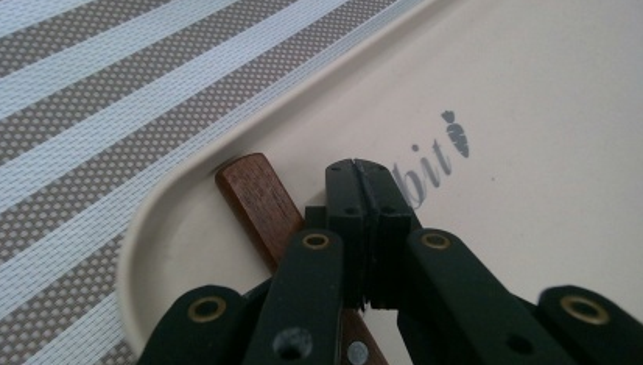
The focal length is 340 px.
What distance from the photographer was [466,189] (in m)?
0.129

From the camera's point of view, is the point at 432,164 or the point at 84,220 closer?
the point at 84,220

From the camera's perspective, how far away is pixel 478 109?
0.143 metres

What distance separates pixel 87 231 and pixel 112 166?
0.77 inches

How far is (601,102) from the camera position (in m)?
0.171

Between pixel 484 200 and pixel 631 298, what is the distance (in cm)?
7.6

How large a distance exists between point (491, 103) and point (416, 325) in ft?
0.374

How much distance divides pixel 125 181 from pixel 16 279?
0.113ft

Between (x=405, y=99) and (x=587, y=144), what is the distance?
0.318 ft

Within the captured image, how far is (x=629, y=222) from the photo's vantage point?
0.152m

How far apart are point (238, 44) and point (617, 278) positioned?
7.00 inches

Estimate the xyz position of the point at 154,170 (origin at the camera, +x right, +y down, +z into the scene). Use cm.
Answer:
(-5.0, -0.3, 10.1)

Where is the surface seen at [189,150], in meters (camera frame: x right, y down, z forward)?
(-0.042, -0.010, 0.106)

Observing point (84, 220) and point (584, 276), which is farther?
point (584, 276)

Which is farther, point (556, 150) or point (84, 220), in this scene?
point (556, 150)

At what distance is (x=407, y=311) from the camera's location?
7.3 cm

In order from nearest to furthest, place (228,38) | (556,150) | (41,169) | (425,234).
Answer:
(425,234), (41,169), (228,38), (556,150)

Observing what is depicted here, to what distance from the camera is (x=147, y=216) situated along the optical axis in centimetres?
8.4

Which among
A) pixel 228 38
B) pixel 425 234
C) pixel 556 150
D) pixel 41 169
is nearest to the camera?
pixel 425 234

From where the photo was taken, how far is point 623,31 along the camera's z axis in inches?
7.70

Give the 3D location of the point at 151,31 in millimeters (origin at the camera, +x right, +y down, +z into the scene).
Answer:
(-57, -51, 113)

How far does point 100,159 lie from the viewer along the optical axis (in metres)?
0.097

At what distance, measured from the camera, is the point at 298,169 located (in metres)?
0.111
